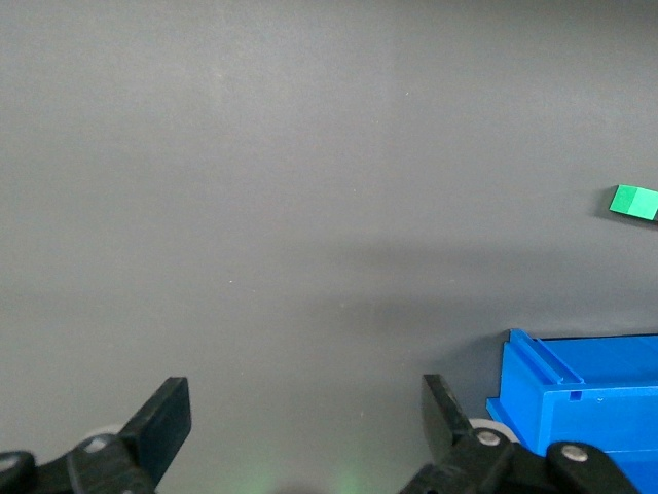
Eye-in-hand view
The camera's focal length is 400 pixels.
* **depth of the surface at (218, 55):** 48.1 centimeters
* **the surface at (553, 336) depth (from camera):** 58.3 centimeters
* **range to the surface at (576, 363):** 50.5 centimeters
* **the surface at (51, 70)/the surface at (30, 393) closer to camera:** the surface at (51, 70)
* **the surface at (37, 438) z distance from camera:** 62.4 centimeters
